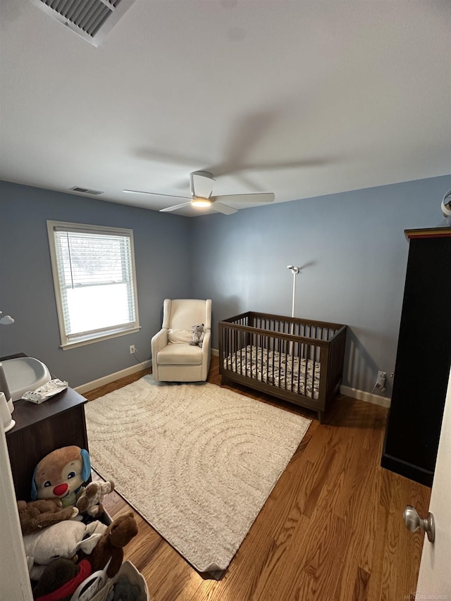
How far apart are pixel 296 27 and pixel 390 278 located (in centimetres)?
227

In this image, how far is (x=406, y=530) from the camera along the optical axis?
1.39m

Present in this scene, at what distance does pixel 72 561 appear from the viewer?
951 millimetres

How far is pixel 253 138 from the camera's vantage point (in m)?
1.49

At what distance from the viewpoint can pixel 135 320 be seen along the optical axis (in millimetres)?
3438

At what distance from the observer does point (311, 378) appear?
247 centimetres

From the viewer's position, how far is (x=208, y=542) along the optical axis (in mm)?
1329

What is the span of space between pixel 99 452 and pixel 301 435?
1.72 m

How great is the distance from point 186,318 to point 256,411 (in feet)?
5.44

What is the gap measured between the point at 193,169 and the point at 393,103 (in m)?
1.36

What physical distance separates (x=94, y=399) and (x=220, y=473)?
5.74 feet

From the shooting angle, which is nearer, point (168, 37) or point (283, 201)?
point (168, 37)

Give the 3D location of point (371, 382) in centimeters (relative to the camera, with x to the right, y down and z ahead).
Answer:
(161, 90, 262)

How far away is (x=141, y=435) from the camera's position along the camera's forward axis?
2125mm

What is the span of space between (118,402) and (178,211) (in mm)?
2620

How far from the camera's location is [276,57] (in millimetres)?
917

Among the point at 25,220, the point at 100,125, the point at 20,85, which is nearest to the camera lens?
the point at 20,85

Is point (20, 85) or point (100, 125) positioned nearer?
point (20, 85)

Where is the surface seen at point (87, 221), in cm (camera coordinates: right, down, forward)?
(-163, -93, 283)

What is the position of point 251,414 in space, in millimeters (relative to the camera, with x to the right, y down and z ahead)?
(267, 1154, 2414)

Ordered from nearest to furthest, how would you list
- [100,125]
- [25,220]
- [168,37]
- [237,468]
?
[168,37] → [100,125] → [237,468] → [25,220]

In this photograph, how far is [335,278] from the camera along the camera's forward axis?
9.11 feet

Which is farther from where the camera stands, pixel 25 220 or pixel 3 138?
pixel 25 220
